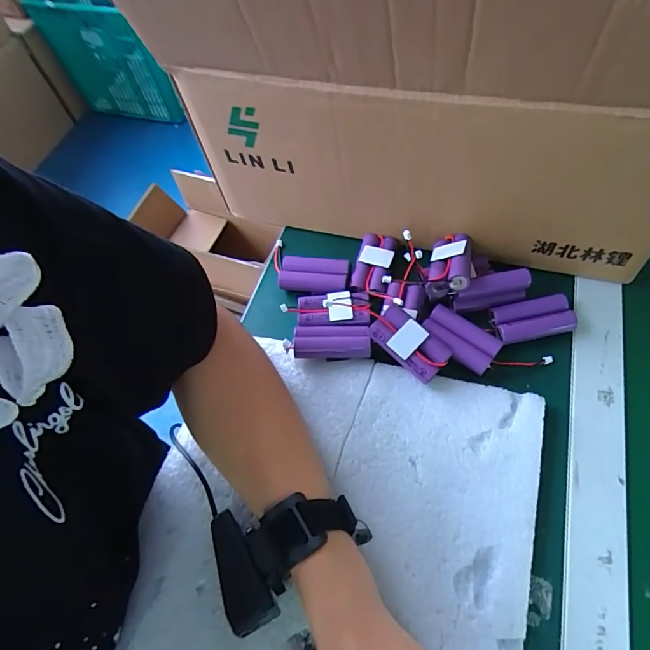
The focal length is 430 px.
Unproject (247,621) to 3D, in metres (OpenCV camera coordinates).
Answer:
(-0.046, 0.178, 0.245)

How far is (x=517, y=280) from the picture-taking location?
36.8 centimetres

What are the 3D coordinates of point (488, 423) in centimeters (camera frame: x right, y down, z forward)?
(12.9, 7.8, 32.0)

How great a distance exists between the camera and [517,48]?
248 millimetres

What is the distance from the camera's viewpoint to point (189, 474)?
1.090 feet

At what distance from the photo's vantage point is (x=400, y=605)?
266mm

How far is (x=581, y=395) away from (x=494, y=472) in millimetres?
107

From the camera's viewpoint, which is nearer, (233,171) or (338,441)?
(338,441)

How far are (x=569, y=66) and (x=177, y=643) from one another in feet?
1.379

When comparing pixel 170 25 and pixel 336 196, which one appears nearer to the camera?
pixel 170 25

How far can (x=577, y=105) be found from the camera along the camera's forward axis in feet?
0.879

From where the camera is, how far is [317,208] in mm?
450

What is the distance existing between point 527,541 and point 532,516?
0.058 ft

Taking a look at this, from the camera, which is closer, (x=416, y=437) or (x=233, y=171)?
(x=416, y=437)

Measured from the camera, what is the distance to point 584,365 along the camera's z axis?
1.137 ft

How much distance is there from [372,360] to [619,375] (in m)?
0.207

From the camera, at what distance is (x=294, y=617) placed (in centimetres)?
27.2

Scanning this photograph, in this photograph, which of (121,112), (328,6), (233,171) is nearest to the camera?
(328,6)

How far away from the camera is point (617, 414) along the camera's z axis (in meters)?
0.325

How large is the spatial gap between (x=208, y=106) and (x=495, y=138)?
0.232 m

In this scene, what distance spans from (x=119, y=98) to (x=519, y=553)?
2.013m

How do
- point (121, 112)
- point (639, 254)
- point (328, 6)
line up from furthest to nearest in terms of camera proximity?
point (121, 112) > point (639, 254) > point (328, 6)

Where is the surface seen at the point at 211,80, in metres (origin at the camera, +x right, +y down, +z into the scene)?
(-0.085, -0.185, 0.350)
